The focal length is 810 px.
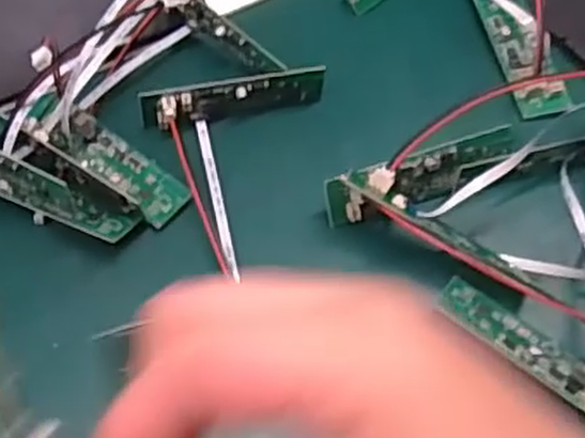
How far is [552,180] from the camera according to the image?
14.35 inches

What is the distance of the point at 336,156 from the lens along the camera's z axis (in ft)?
1.20

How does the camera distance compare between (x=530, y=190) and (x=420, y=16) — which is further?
(x=420, y=16)

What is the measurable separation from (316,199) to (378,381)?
0.21m

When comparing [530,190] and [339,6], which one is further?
[339,6]

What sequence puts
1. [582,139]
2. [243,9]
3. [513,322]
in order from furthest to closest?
[243,9]
[582,139]
[513,322]

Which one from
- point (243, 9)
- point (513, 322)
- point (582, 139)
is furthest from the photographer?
point (243, 9)

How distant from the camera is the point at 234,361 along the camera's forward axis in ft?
0.49

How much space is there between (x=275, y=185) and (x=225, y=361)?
20.7 centimetres

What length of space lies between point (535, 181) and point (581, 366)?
86 millimetres

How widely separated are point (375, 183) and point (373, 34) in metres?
0.10

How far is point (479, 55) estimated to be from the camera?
1.316 feet

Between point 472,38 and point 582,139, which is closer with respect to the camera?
point 582,139

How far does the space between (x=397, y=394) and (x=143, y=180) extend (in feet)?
0.73

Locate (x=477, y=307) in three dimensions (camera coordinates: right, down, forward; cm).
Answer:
(7.0, 3.4, 32.6)

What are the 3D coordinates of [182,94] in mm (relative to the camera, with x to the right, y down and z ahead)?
(-49, -55, 356)

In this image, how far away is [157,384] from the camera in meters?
0.16

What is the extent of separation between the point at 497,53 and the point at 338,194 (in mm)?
118

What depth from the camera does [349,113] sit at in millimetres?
380

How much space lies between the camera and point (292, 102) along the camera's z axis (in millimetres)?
378

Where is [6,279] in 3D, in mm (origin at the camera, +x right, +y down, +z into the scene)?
(-120, 26, 329)

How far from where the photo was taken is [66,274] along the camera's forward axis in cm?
33.4

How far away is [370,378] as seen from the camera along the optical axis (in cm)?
14.8
